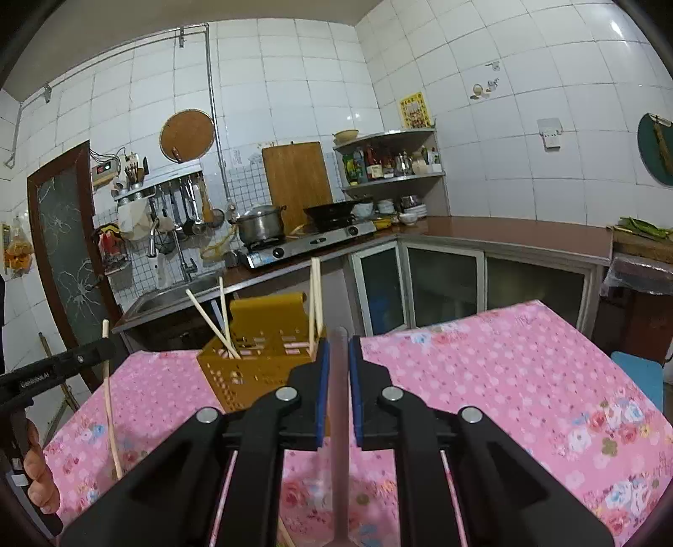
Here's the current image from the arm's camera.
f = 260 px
<question>camera to the spoon located at (338, 442) distance pls
Measure in centimeters. Don't use digits.</question>
<answer>ten centimetres</answer>
<question>what depth is the spot at pixel (326, 486) at
Measure in centimeters. Don't use digits.</question>
<answer>twenty-one centimetres</answer>
<question>How far from the camera would you say the spot at pixel (480, 210) is? Measure in centimeters. Don't use digits.</question>
<answer>one hundred forty-five centimetres</answer>
<question>How far is the spoon located at (338, 442) located from the spot at pixel (209, 378)? Measure in centimeters. Don't use digits.</question>
<answer>twenty-five centimetres</answer>
<question>What depth would a depth sensor at the camera report for the spot at pixel (309, 373)? Measure in centimeters. Don't use digits.</question>
<answer>nine centimetres</answer>
